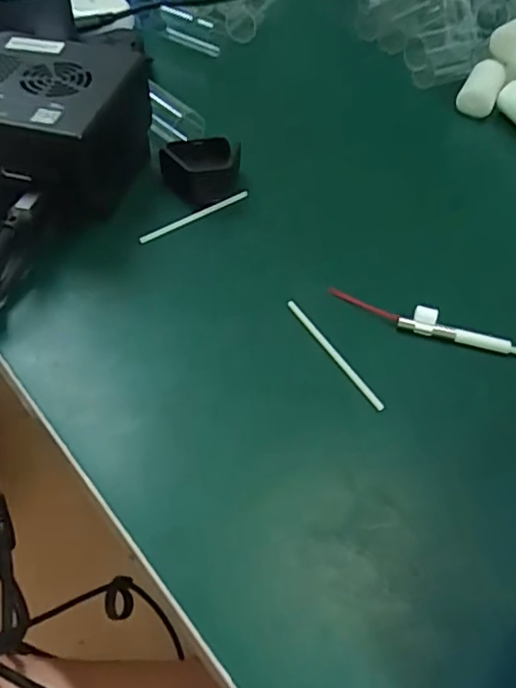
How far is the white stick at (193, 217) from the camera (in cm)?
28.3
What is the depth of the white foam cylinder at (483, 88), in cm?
36.2
